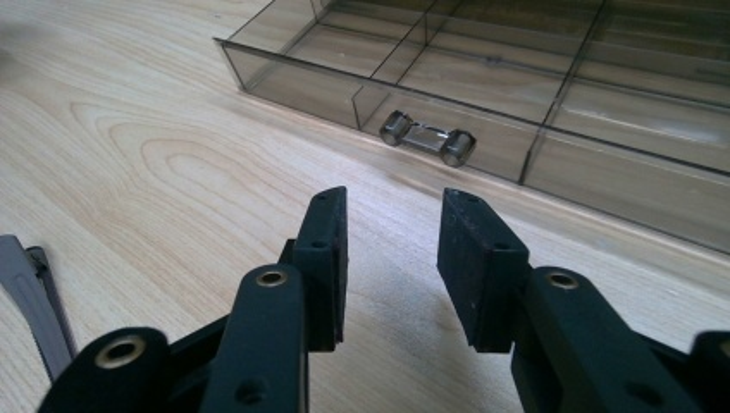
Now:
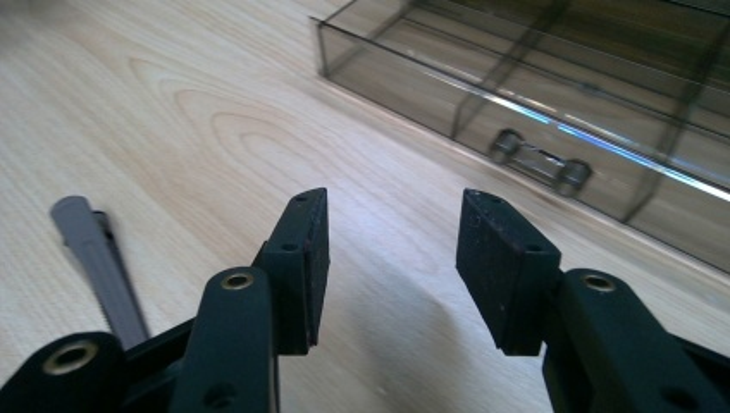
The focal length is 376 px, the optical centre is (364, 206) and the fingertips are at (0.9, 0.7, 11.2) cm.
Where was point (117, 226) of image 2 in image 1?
[52, 258]
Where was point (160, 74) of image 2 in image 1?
[97, 113]
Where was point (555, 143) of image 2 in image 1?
[441, 118]
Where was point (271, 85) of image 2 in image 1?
[196, 107]
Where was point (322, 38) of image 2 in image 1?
[230, 57]
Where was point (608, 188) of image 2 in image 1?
[501, 152]
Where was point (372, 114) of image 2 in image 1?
[288, 119]
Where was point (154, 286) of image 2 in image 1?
[82, 307]
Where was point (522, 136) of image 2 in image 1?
[409, 117]
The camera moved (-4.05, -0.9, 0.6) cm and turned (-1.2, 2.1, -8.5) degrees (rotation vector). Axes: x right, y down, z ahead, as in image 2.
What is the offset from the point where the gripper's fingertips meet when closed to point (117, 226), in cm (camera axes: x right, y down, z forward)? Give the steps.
Match in image 1: (52, 258)
Lens distortion: small
With the camera's turn undone = (52, 258) rotated by (1.2, -2.1, 8.5) degrees = (25, 202)
Parallax in x = 25 - 117 = -92 px
Pixels from centre = 25 - 364 = -339 px
Depth = (focal length × move right - pixels from centre × move ahead) / parallax = (376 × (-4.05) - (-339) × 0.6) / (-92) = (-1522.8 - (-203.4)) / (-92) = -1319.4 / (-92) = 14.3 cm
Right of the camera = (x - centre x) × depth / focal length = (117 - 364) × 14.3 / 376 = -9.4 cm
Down from the camera = (y - centre y) × depth / focal length = (226 - 206) × 14.3 / 376 = 0.8 cm
Offset = (right, down, depth) - fingertips = (-9.4, 0.8, 14.3) - (0.9, 0.7, 11.2) = (-10.3, 0.1, 3.1) cm
Would the fingertips close on that exact spot? no
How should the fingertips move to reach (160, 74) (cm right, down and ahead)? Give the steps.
Match in image 1: (97, 113)
Lens distortion: small
With the camera's turn undone = (97, 113) rotated by (1.2, -2.1, 8.5) degrees = (92, 61)
Parallax in x = 92 - 160 = -68 px
Pixels from centre = 92 - 364 = -272 px
Depth = (focal length × move right - pixels from centre × move ahead) / parallax = (376 × (-4.05) - (-272) × 0.6) / (-68) = (-1522.8 - (-163.2)) / (-68) = -1359.6 / (-68) = 20.0 cm
Right of the camera = (x - centre x) × depth / focal length = (160 - 364) × 20.0 / 376 = -10.9 cm
Down from the camera = (y - centre y) × depth / focal length = (74 - 206) × 20.0 / 376 = -7.0 cm
Offset = (right, down, depth) - fingertips = (-10.9, -7.0, 20.0) - (0.9, 0.7, 11.2) = (-11.8, -7.7, 8.8) cm
Would the fingertips close on that exact spot? no
